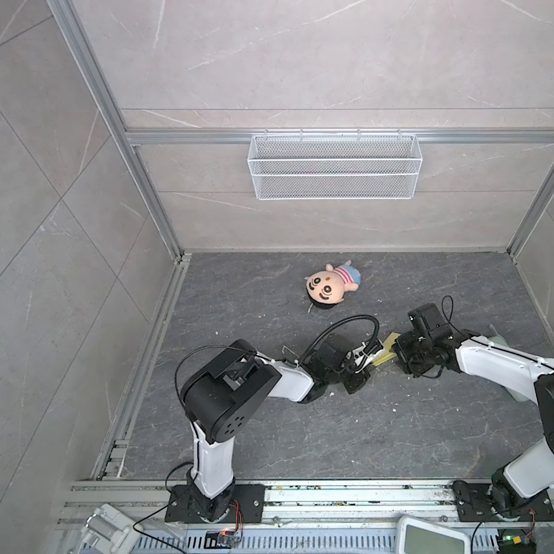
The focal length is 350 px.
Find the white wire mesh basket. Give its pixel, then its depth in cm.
(275, 173), 95.8 cm
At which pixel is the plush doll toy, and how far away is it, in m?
(327, 288), 1.024 m
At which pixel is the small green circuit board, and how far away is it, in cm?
(518, 544), 71.7 cm
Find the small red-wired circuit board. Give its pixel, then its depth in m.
(221, 539), 0.711 m
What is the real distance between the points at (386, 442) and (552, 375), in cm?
46.3
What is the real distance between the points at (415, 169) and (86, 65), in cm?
80.2
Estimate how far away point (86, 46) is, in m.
0.778
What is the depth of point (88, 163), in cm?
82.2
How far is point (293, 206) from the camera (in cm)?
113.4
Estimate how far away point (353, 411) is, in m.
0.876
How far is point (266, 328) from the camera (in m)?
1.031
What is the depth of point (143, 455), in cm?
81.7
